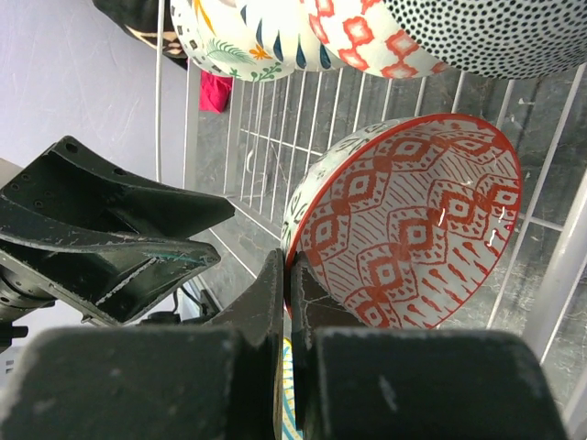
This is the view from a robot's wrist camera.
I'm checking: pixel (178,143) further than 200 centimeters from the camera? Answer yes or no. No.
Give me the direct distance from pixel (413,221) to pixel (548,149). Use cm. 8.6 centimeters.
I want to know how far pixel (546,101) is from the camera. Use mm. 195 millimeters.
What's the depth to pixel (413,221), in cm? 19.3 centimeters.
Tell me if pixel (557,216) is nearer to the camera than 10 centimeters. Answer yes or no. No.
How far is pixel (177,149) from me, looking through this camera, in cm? 82.6 centimeters.
